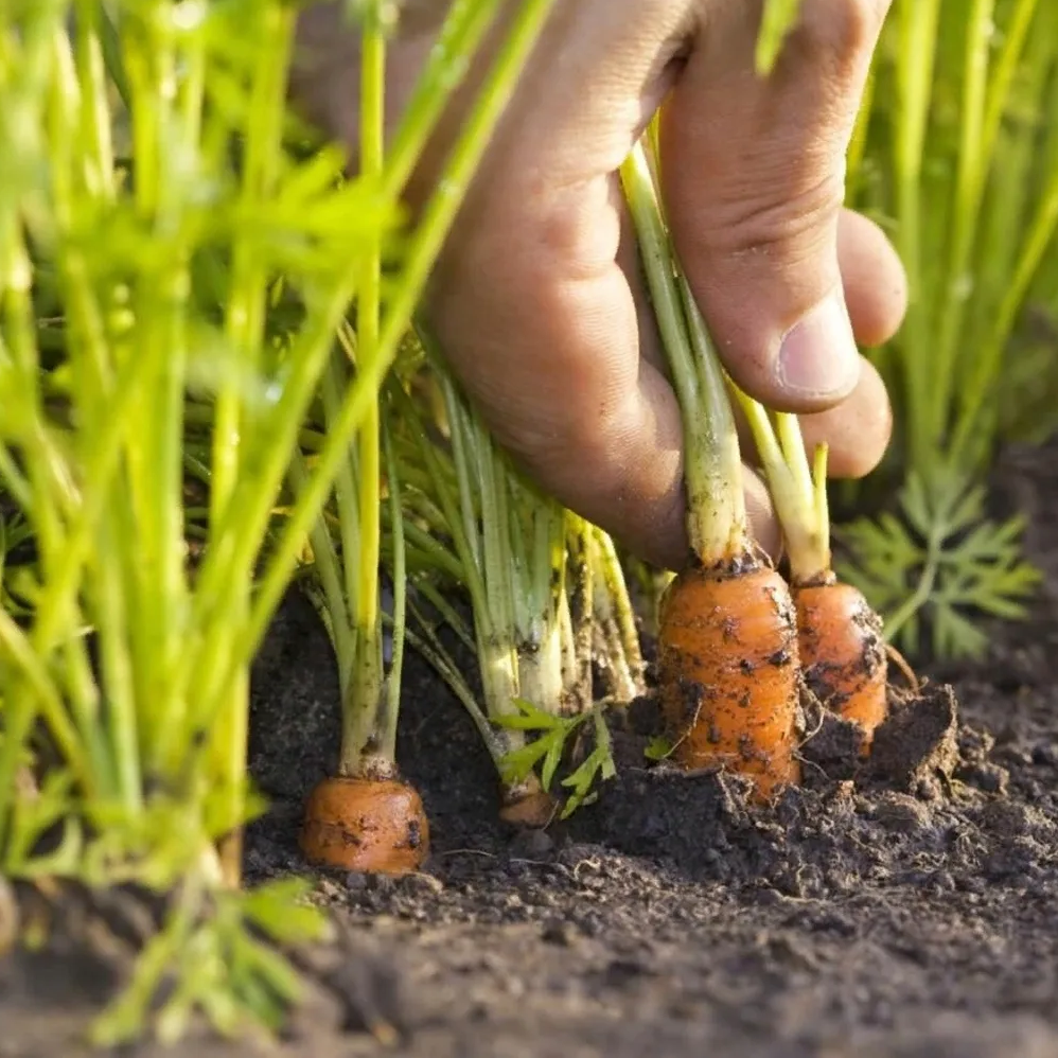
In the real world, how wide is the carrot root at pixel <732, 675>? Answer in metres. About 0.020 m
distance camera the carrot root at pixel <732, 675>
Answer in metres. About 0.423 m
